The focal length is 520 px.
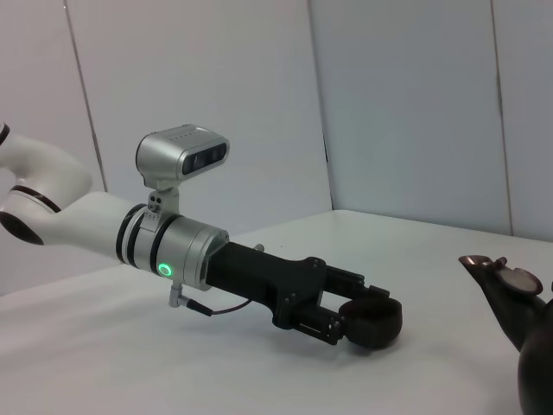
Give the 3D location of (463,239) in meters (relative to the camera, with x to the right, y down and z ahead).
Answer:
(0.239, 0.040, 0.694)

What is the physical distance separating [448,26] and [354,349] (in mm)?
462

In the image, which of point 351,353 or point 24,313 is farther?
point 24,313

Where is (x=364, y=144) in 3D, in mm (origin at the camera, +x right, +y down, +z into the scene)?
(139, -109, 890)

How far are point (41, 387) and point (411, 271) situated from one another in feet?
1.279

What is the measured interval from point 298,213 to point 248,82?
25.4 centimetres

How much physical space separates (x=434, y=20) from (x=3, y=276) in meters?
0.682

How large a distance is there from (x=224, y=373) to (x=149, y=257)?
113mm

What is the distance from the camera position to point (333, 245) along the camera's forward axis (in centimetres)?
75.1

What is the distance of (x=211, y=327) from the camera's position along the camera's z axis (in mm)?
516

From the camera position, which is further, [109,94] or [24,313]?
[109,94]

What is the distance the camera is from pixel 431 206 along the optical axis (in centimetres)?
79.1

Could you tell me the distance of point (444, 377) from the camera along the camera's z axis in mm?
368

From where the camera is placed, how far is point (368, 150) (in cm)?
88.5

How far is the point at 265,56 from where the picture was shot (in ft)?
2.920

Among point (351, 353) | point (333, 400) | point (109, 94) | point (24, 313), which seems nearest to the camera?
point (333, 400)

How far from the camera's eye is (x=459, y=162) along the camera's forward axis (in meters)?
0.725

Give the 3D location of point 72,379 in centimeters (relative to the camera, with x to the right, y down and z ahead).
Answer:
(-17.7, 14.4, 44.5)

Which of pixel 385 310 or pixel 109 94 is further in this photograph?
pixel 109 94

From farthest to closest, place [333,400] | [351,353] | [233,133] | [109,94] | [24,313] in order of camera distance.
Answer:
[233,133]
[109,94]
[24,313]
[351,353]
[333,400]

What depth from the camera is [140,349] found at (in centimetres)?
48.7

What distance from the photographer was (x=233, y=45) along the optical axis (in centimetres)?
85.7

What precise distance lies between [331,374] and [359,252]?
324 millimetres
